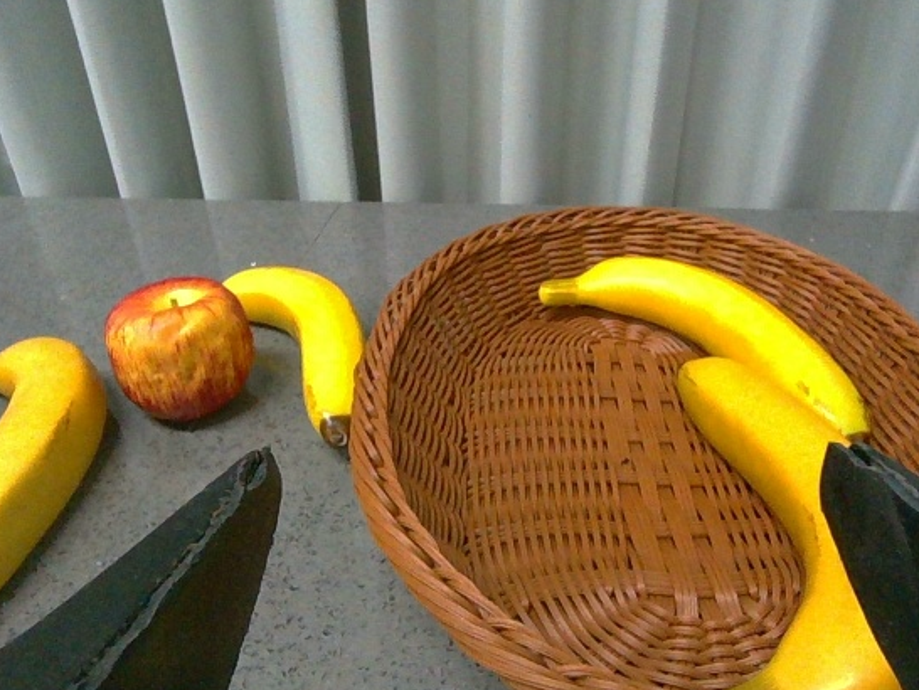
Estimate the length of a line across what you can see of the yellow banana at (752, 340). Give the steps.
Actual size ≈ 15.8 cm
Endpoints: (588, 270), (854, 385)
Apparent size = √((854 − 588)² + (385 − 270)²) = 290 px
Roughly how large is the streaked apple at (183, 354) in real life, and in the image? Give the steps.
Actual size ≈ 7.5 cm
Endpoints: (159, 282), (203, 414)
Apparent size = √((203 − 159)² + (414 − 282)²) = 139 px
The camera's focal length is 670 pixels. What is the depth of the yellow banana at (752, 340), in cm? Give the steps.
Distance from the camera = focal length × actual size ÷ apparent size = 670 × 15.8 ÷ 290 = 36.5 cm
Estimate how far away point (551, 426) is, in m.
0.333
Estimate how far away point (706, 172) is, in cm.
66.2
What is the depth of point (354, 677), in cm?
23.5
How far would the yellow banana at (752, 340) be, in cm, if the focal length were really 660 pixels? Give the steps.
Distance from the camera = focal length × actual size ÷ apparent size = 660 × 15.8 ÷ 290 = 36.0 cm
